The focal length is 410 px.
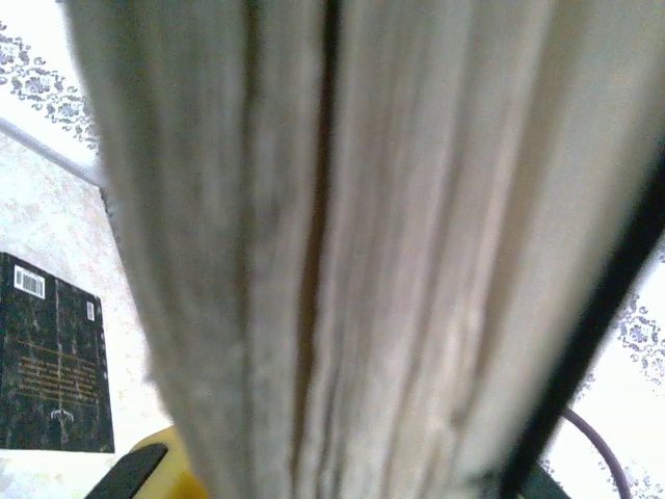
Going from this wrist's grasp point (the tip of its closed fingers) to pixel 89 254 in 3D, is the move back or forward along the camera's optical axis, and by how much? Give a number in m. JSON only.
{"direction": "forward", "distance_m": 0.530}

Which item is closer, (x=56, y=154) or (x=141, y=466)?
(x=141, y=466)

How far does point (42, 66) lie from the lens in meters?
0.531

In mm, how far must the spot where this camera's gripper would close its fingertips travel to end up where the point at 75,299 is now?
521

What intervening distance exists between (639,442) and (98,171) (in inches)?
40.84

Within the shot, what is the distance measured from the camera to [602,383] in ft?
2.109

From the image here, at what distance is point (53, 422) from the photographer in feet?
1.285

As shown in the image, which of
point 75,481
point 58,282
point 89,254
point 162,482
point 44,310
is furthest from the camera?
point 89,254

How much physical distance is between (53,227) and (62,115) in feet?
0.592

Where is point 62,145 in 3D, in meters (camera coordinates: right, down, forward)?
(-0.430, -0.177, 0.663)

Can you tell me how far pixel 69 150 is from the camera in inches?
26.75

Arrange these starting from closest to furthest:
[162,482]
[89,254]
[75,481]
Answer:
[162,482], [75,481], [89,254]

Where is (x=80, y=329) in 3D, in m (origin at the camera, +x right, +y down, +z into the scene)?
(-0.298, 0.093, 0.493)

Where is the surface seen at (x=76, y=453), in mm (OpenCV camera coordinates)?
(-260, 210, 422)

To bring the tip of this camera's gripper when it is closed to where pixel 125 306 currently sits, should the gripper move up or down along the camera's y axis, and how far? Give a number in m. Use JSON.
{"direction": "down", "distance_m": 0.051}

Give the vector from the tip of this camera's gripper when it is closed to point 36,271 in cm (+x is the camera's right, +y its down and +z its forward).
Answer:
(-33.7, -1.2, 37.7)

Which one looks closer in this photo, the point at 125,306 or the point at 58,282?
the point at 58,282

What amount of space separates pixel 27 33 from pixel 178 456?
24.41 inches

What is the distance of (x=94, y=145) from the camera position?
2.289 ft

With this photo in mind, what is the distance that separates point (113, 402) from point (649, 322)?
785mm

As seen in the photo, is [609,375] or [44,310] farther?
[609,375]

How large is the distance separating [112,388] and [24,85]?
421mm

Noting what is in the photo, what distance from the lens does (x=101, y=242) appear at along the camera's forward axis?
0.671 meters

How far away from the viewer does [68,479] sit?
1.308ft

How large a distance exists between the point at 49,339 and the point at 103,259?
9.44 inches

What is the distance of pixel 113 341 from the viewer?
1.896ft

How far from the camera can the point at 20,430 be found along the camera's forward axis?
1.164ft
